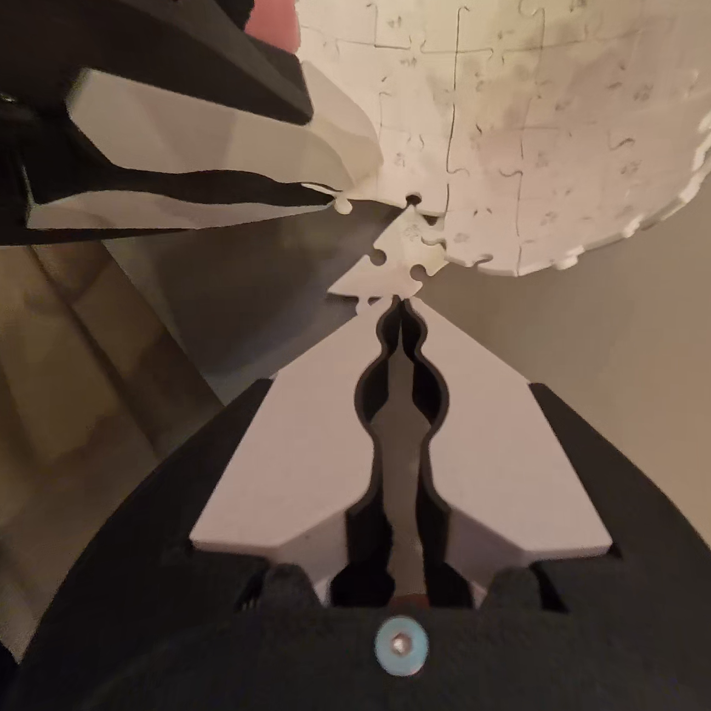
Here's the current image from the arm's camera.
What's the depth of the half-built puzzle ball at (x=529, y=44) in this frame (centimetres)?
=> 12.9 cm
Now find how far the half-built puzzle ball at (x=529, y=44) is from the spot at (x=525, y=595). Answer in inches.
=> 5.9 in
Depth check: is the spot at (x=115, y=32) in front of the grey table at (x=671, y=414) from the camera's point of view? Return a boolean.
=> true
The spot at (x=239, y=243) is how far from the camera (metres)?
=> 0.160 m
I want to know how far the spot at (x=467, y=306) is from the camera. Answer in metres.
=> 0.151 m
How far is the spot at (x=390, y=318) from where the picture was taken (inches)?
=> 4.8 in
